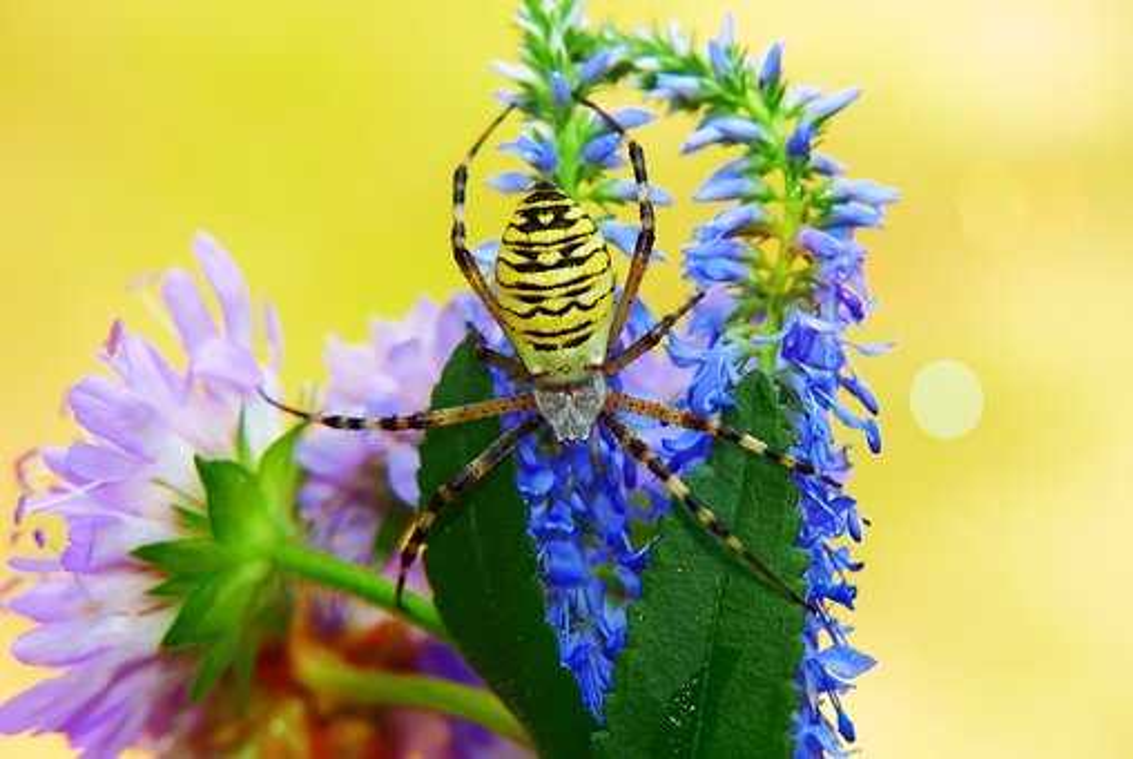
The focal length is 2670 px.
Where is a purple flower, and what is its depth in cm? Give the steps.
Location: (382, 454)
Edges: (324, 545), (427, 300)
Apparent size = √((427 - 324)² + (545 - 300)²) = 266 px
True size ≈ 1.9 cm
Depth = focal length · true size / apparent size = 2670 · 1.9 / 266 = 19.1 cm
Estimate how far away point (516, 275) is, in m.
0.158
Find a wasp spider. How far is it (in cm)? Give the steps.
Location: (563, 349)
Edges: (487, 130), (799, 603)
Apparent size = √((799 - 487)² + (603 - 130)²) = 567 px
True size ≈ 3.4 cm
Depth = focal length · true size / apparent size = 2670 · 3.4 / 567 = 16.0 cm
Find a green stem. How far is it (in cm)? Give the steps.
Location: (407, 693)
Edges: (295, 666), (527, 735)
Apparent size = √((527 - 295)² + (735 - 666)²) = 242 px
True size ≈ 1.6 cm
Depth = focal length · true size / apparent size = 2670 · 1.6 / 242 = 17.7 cm
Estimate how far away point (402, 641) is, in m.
0.191
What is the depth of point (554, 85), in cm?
16.0
